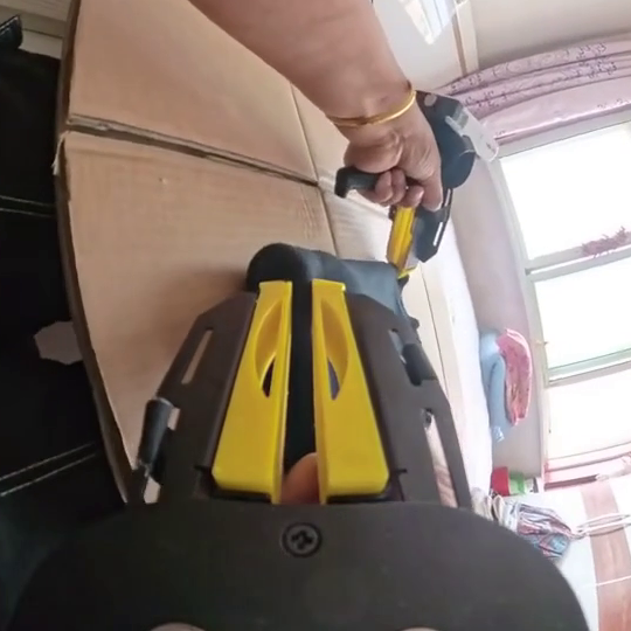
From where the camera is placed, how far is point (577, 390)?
2847 mm

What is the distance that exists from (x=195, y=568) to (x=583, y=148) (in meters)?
4.150

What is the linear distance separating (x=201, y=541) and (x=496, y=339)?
10.212 ft

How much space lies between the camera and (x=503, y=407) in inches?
98.78

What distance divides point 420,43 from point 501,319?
2628 millimetres

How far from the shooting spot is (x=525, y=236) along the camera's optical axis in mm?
3017

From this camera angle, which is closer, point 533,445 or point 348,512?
point 348,512

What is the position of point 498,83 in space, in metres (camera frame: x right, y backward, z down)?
(1.778, -2.342, -2.148)

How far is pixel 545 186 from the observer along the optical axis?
9.214ft

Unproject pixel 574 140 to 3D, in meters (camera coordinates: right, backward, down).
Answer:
(2.782, -2.521, -1.765)

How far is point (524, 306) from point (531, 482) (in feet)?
6.040

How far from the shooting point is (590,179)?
8.295ft

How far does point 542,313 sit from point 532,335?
0.367 m

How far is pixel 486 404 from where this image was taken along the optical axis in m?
2.536

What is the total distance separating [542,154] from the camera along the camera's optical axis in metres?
2.743

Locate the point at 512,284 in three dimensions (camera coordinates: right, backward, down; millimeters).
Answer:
(1970, -2935, -275)

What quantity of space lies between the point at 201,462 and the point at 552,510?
3.287 meters

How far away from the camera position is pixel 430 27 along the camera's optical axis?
5.857 ft

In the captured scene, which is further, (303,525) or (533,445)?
(533,445)

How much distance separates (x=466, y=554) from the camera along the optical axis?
0.044m
